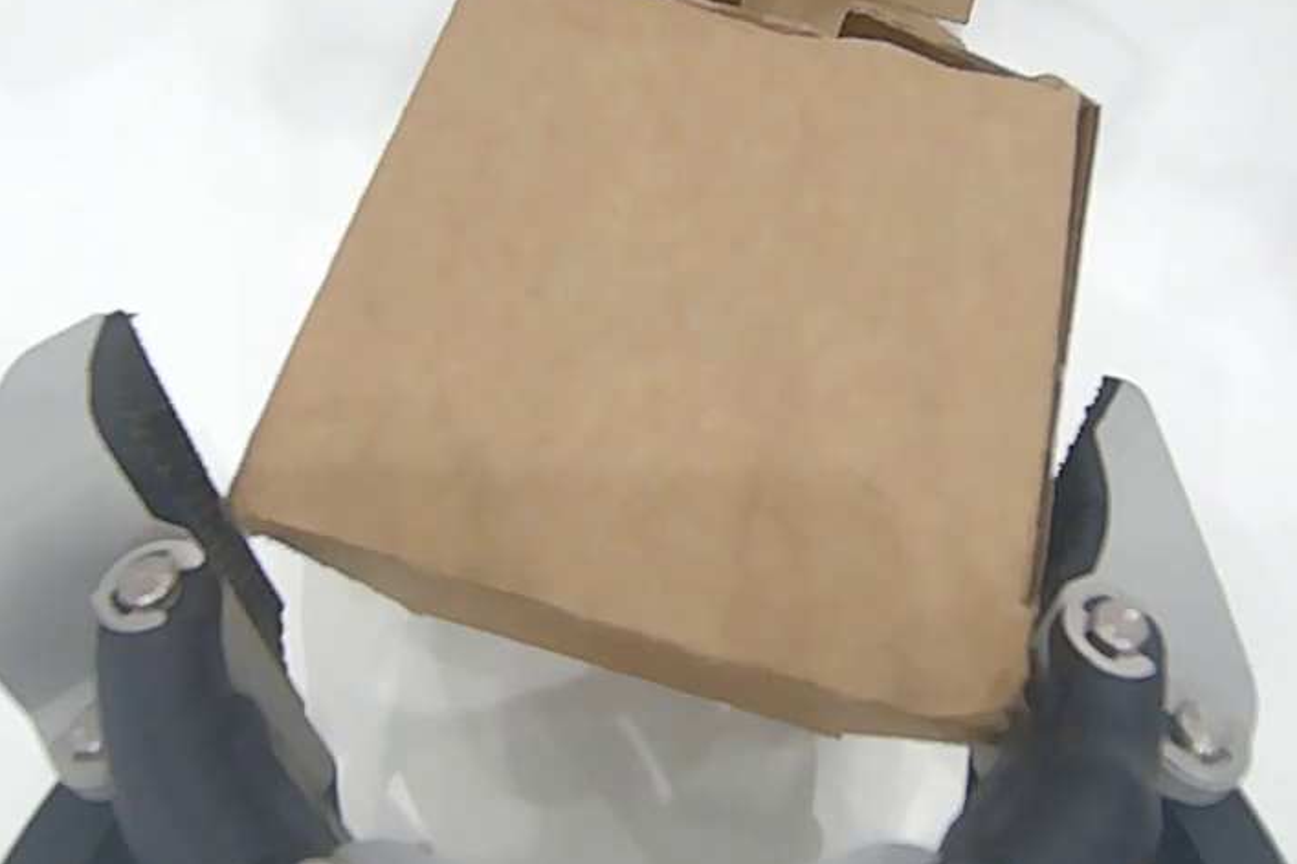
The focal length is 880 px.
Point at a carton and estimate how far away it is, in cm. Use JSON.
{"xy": [705, 354], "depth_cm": 9.3}
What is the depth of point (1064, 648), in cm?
8.0
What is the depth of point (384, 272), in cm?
9.6
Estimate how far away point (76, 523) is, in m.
0.084
